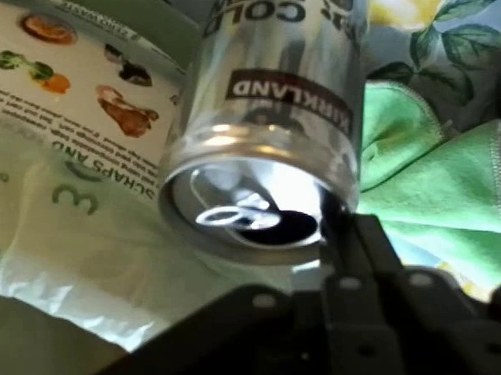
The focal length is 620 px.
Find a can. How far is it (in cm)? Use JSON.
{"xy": [259, 164], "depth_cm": 15.3}
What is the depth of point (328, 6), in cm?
18.2
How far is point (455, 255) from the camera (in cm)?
40.0
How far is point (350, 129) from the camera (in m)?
0.169
